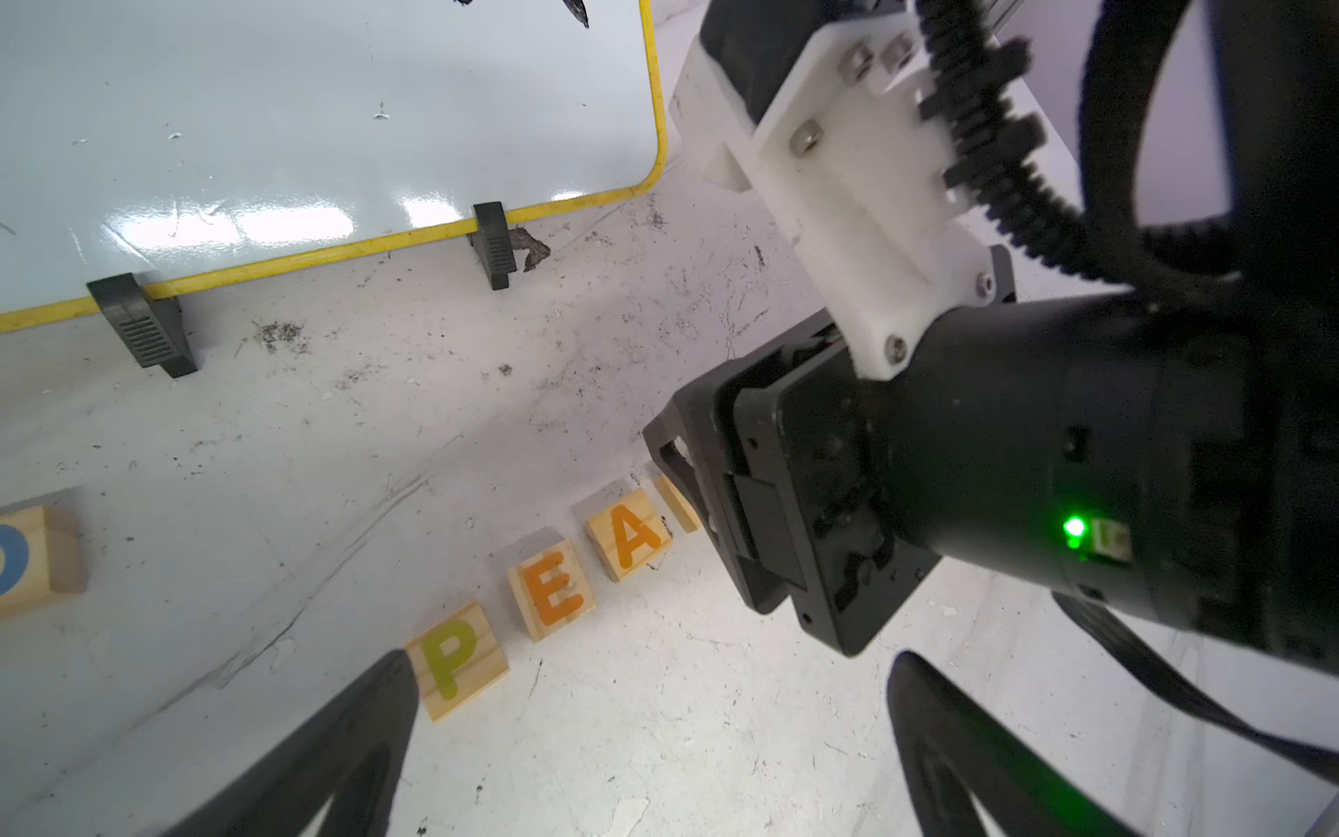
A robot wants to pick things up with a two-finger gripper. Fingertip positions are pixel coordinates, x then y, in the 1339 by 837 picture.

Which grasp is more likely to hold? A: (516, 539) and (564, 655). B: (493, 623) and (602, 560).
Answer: A

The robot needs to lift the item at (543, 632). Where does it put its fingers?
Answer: [[517, 516], [584, 669]]

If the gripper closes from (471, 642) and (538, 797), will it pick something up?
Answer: No

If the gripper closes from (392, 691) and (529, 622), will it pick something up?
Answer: No

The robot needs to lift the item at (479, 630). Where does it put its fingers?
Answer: [[425, 599], [504, 712]]

